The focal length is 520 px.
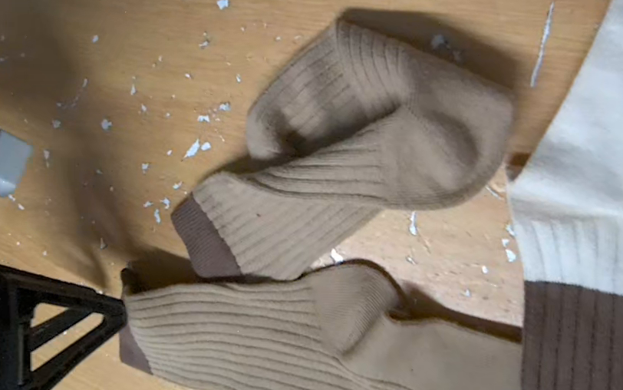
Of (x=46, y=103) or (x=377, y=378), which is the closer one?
(x=377, y=378)

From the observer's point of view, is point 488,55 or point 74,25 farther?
point 74,25

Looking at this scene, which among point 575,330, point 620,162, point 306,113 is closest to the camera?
point 620,162

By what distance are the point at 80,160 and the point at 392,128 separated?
0.719 ft

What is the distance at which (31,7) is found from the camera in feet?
1.077

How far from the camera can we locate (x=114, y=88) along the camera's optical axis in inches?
12.28

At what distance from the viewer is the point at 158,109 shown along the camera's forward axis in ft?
0.988

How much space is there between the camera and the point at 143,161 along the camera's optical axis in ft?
1.029

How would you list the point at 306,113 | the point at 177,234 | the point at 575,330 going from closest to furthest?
the point at 575,330 → the point at 306,113 → the point at 177,234

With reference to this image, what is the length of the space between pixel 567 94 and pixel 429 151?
0.057m

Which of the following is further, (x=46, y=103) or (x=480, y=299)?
(x=46, y=103)

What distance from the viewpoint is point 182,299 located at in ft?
1.038

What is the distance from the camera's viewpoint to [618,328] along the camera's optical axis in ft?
0.740

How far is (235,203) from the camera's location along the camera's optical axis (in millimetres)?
290

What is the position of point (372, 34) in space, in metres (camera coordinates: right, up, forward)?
(0.027, 0.070, 0.239)

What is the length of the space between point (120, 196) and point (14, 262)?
0.135m

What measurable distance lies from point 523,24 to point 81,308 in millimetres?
264

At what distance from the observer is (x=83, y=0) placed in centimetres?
30.9

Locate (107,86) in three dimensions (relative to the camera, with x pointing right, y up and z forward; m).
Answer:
(-0.132, 0.065, 0.314)

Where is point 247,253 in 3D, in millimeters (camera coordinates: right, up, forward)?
(-38, -30, 296)

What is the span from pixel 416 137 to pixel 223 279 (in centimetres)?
14.4

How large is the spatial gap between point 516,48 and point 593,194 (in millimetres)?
62

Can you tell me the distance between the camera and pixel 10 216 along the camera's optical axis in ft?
1.243
